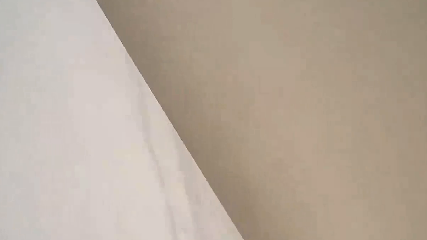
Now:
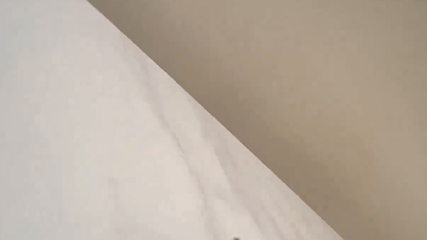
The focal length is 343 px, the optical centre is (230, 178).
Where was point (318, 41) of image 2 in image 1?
[292, 105]
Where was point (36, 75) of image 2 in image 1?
[68, 98]
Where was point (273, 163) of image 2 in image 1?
[225, 198]
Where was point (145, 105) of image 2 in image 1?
[140, 133]
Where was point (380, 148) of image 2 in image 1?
[319, 208]
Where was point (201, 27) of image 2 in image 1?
[196, 63]
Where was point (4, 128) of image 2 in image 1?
[49, 154]
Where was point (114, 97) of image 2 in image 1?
[119, 125]
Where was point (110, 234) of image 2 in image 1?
out of view
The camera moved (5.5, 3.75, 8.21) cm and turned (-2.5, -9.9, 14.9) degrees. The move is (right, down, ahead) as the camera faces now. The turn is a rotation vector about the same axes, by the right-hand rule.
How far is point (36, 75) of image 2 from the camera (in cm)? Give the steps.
Same point in image 1: (68, 98)
Lens distortion: too large to triangulate
Depth ≈ 32.5 cm
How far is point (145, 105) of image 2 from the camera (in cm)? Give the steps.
Same point in image 1: (140, 133)
Lens distortion: small
With the camera's turn undone = (140, 133) rotated by (2.5, 9.9, -14.9) degrees = (190, 136)
Parallax in x = 190 - 145 = 45 px
Pixels from centre = 190 - 230 = -40 px
Depth = (focal length · move right - pixels from centre · move ahead) / parallax = (343 · 5.5 - (-40) · 8.21) / 45 = (1886.5 - (-328.4)) / 45 = 2214.9 / 45 = 49.2 cm
